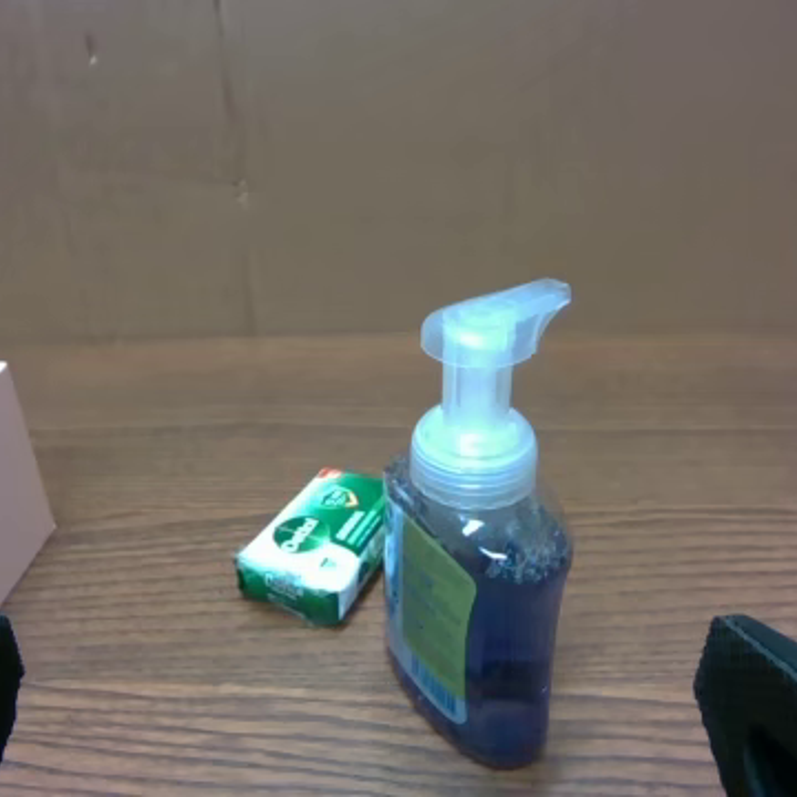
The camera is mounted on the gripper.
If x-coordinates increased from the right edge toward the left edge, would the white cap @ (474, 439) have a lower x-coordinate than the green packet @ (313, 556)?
yes
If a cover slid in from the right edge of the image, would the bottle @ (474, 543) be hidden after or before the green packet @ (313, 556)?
before
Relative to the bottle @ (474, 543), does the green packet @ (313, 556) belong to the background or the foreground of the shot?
the background
